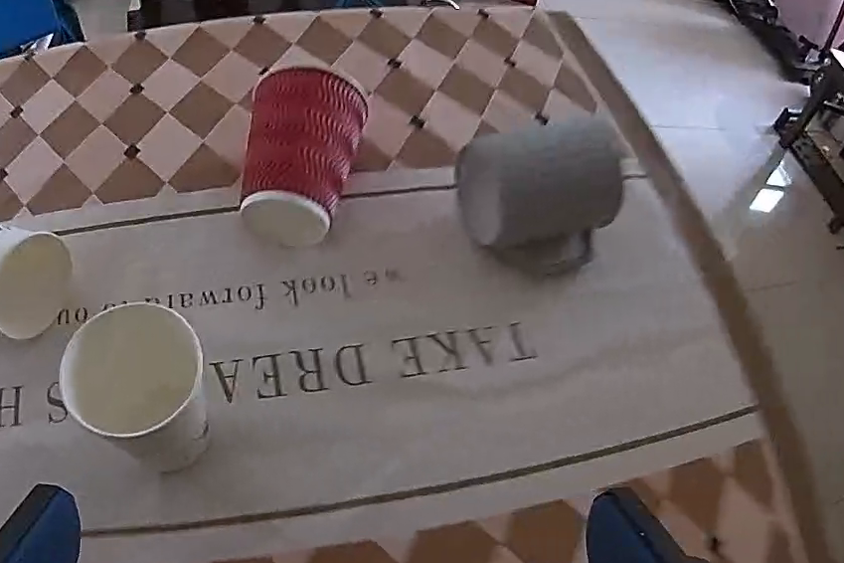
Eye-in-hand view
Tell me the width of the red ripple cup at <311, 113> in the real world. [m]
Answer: 0.076 metres
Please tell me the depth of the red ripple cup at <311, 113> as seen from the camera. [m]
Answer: 0.415 metres
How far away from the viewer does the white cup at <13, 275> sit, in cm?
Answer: 36.1 centimetres
